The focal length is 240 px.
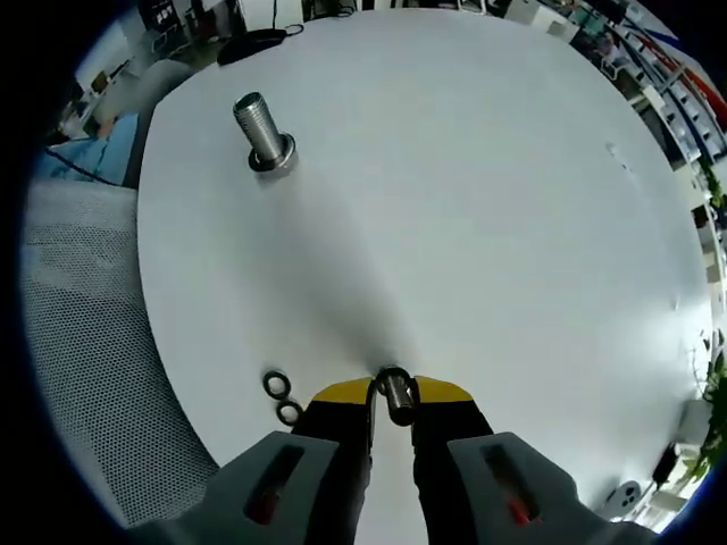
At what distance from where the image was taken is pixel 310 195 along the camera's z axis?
15.1 cm

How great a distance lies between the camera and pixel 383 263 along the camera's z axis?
144 mm

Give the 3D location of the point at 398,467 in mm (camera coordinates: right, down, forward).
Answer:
(11, 126, 118)

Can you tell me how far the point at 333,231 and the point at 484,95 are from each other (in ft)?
0.705

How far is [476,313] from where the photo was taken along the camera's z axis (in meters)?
0.140

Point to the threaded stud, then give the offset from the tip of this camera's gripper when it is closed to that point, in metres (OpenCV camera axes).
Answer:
(264,133), offset (-0.080, -0.138, -0.015)

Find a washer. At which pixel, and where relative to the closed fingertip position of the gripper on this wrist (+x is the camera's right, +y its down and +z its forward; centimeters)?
(290, 412), offset (-6.7, 3.1, -0.5)

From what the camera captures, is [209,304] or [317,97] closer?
[209,304]

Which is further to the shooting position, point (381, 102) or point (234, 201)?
point (381, 102)

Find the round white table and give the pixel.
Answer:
(477, 204)

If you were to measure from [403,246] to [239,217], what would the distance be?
0.117 m

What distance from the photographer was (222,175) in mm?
153

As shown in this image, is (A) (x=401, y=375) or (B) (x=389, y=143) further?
(B) (x=389, y=143)

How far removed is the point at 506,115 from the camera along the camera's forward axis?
17.9 centimetres

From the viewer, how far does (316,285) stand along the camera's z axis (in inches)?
5.49

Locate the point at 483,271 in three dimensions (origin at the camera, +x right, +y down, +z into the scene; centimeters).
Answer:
(6.6, -0.1, 14.5)

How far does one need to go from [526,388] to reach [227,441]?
0.216m

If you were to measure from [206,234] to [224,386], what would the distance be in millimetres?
110

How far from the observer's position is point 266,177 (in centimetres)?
15.3

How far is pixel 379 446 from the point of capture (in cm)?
12.1
